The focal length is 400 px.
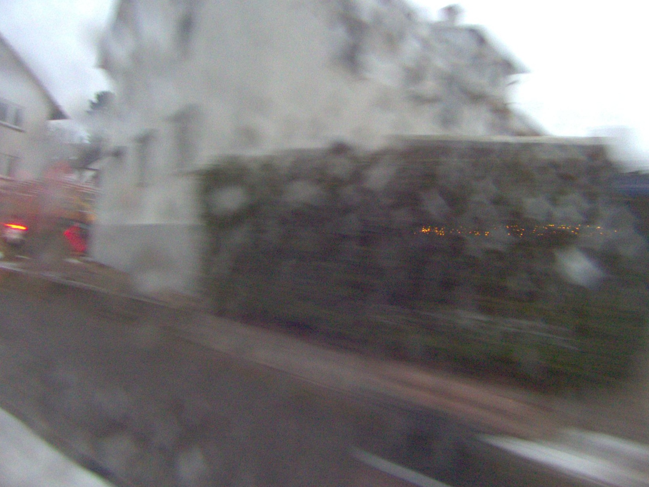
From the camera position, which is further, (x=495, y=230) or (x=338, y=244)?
(x=338, y=244)

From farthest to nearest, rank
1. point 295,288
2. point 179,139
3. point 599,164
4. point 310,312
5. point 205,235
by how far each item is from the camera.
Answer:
point 179,139
point 205,235
point 295,288
point 310,312
point 599,164

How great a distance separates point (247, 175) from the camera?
4921mm

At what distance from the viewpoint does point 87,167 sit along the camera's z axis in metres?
47.9

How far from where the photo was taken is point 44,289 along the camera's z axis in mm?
7066

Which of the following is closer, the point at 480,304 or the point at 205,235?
the point at 480,304

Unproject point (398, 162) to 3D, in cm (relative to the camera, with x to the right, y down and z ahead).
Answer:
(73, -78, 397)

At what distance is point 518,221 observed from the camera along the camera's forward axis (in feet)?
11.2

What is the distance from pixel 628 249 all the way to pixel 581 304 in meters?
0.62

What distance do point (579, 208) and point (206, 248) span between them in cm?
419

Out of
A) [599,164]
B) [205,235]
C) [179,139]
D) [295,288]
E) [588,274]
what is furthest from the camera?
[179,139]

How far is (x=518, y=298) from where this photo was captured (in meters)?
3.54

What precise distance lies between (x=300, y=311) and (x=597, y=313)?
9.10ft

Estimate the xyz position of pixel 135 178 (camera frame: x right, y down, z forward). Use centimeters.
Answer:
(-472, -156, 1023)

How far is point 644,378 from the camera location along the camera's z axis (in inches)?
149

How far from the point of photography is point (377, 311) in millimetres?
4134

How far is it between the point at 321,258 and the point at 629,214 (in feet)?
9.83

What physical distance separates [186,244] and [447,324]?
5.23 m

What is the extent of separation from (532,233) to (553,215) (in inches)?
9.5

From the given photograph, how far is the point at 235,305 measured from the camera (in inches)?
196

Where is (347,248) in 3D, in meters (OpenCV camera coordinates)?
(0.25, 0.05, 4.32)

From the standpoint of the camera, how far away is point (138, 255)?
9331mm
